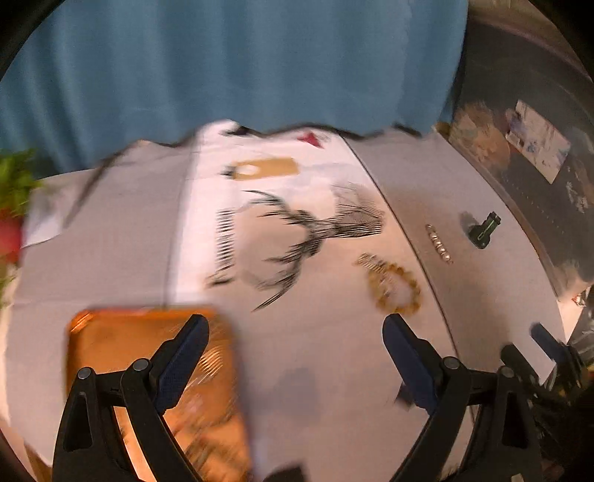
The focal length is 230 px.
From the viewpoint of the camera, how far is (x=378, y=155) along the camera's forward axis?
42.2cm

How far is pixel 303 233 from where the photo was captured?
0.978 ft

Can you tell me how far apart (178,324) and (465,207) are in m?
0.504

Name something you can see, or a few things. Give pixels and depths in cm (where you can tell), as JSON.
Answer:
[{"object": "orange tray", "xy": [111, 345], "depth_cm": 19.4}, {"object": "tan beaded bracelet", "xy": [395, 287]}, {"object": "potted plant", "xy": [13, 208]}]

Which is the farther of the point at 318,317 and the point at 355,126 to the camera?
the point at 355,126

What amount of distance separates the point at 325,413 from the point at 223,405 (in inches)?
3.85

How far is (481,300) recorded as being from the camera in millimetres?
242

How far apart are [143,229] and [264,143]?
0.288 meters

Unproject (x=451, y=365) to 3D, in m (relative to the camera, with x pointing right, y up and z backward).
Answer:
(0.058, -0.043, -0.063)

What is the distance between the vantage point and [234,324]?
226 millimetres

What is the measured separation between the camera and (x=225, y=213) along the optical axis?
31.4 cm

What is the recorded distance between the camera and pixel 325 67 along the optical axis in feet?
1.063

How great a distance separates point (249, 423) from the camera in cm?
16.8

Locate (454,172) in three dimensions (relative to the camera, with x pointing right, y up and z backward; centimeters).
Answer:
(37.3, 18.5, -41.8)

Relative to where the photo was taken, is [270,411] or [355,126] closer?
[270,411]

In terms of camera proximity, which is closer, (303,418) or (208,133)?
(303,418)

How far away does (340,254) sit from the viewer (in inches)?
11.05

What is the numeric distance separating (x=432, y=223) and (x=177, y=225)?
0.394 metres
